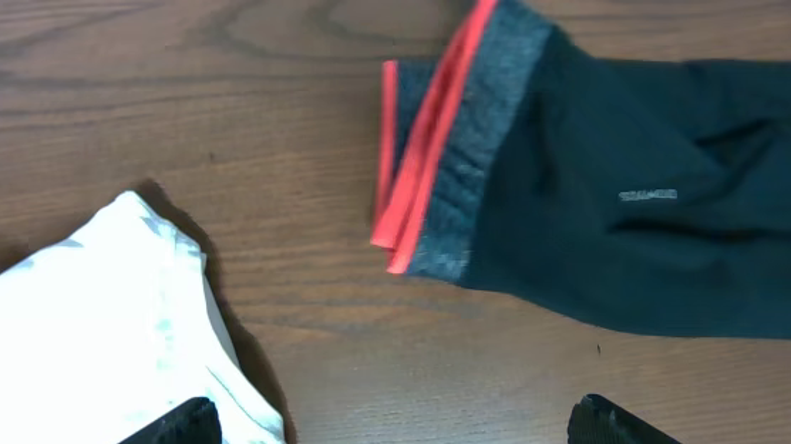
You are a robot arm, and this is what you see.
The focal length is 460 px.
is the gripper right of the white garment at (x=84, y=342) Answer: Yes
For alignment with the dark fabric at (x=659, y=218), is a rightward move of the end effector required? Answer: Yes
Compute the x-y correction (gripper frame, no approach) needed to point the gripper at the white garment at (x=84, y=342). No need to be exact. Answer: 192 mm to the left, 100 mm down
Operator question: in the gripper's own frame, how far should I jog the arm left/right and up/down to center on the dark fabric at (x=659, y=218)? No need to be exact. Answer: 187 mm to the right, 47 mm down
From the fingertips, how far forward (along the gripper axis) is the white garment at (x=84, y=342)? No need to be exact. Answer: 159 mm
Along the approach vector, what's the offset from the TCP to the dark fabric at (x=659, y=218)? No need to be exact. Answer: 233 mm
